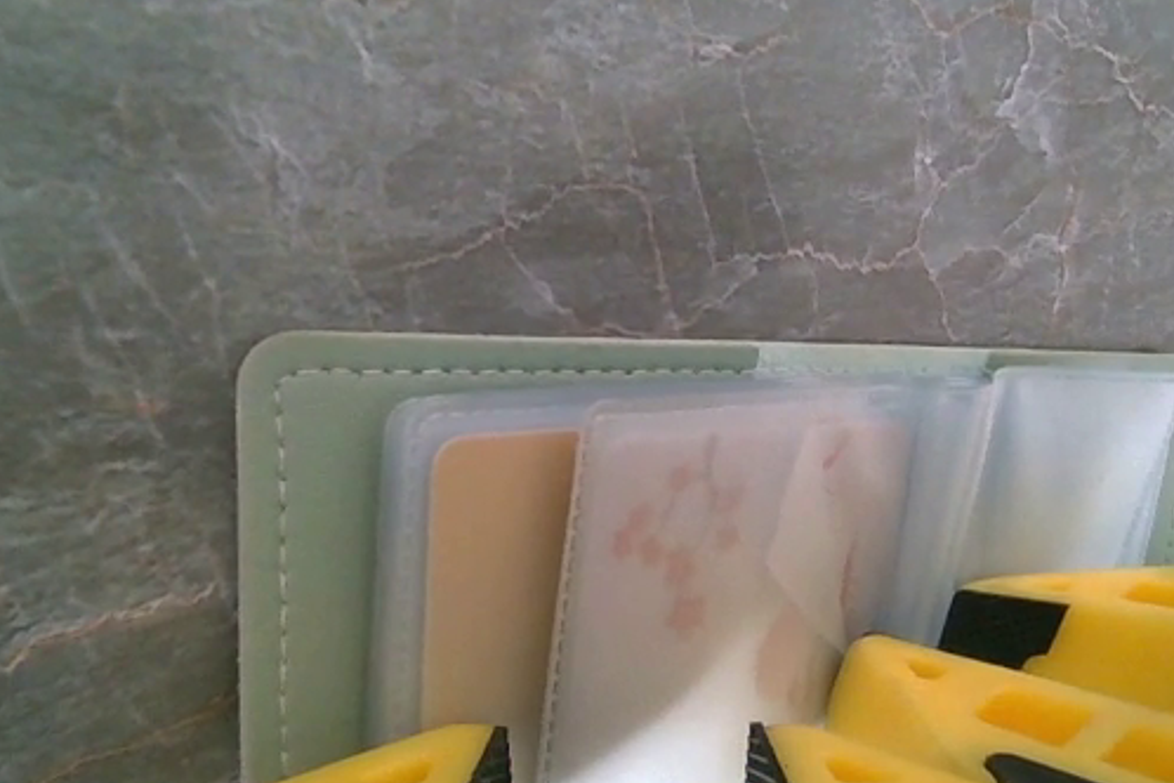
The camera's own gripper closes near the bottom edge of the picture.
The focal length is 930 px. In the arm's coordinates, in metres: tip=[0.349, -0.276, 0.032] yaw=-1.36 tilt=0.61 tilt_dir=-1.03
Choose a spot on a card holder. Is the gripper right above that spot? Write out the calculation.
Card holder: at (317, 541)
Where the gripper would land: (574, 718)
Gap right in the image ≈ -0.024 m
Gap up in the image ≈ 0.023 m
Image right, in the arm's axes = (cos(yaw), sin(yaw)) = (cos(-1.36), sin(-1.36)) = (0.209, -0.978)
Image up, in the arm's axes = (-sin(yaw), cos(yaw)) = (0.978, 0.209)
Move = gap right * image right + gap up * image up = -0.024 * (0.209, -0.978) + 0.023 * (0.978, 0.209) = (0.017, 0.028) m
New position = tip + move = (0.349, -0.276) + (0.017, 0.028) = (0.366, -0.248) m
Distance to move = sqrt(0.017^2 + 0.028^2) = 0.033 m
Lined up (within 0.02 m)? 0.033 >= 0.02, so no
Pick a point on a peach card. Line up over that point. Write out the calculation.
Peach card: at (491, 567)
Where the gripper would land: (574, 718)
Gap right in the image ≈ -0.007 m
Gap up in the image ≈ 0.019 m
Image right, in the arm's axes = (cos(yaw), sin(yaw)) = (cos(-1.36), sin(-1.36)) = (0.209, -0.978)
Image up, in the arm's axes = (-sin(yaw), cos(yaw)) = (0.978, 0.209)
Move = gap right * image right + gap up * image up = -0.007 * (0.209, -0.978) + 0.019 * (0.978, 0.209) = (0.017, 0.011) m
New position = tip + move = (0.349, -0.276) + (0.017, 0.011) = (0.366, -0.265) m
Distance to move = sqrt(0.017^2 + 0.011^2) = 0.02025 m
Lined up to begin with (within 0.02 m)? 0.02025 >= 0.02, so no
